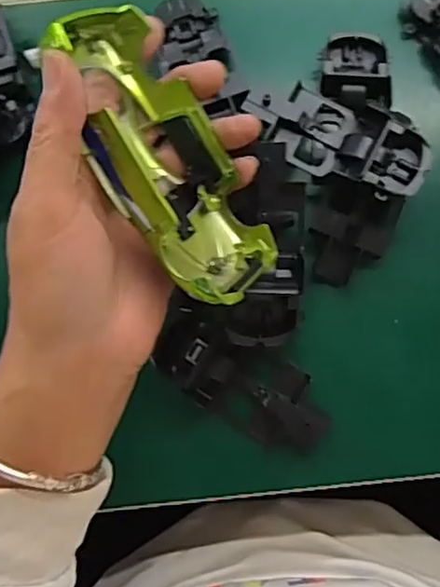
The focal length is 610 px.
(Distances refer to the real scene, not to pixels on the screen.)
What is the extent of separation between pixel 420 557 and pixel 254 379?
0.163 metres

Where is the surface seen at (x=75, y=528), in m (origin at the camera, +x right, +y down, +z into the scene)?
(-0.063, 0.102, 0.293)

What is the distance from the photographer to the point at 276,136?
1.077 ft

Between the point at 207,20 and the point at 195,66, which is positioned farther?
the point at 207,20

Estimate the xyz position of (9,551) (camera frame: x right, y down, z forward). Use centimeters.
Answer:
(-8.4, 10.2, 27.0)

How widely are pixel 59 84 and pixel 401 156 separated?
0.187 meters

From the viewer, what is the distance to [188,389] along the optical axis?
1.090 feet

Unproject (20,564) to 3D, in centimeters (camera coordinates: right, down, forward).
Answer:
(-8.1, 10.9, 27.6)

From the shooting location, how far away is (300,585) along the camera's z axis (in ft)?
1.125

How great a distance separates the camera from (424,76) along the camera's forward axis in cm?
36.3

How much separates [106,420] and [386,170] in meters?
0.187

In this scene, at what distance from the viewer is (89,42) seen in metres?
0.262

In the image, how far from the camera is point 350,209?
13.08 inches

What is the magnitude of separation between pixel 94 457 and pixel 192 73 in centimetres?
17.3

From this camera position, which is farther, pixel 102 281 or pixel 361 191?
pixel 361 191

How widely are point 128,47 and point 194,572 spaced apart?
29.7 centimetres

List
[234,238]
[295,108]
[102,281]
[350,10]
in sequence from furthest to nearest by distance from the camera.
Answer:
[350,10]
[295,108]
[234,238]
[102,281]

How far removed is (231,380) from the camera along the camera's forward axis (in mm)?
347

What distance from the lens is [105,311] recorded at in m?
0.250

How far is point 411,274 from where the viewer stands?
1.152ft

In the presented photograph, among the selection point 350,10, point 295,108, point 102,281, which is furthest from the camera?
point 350,10
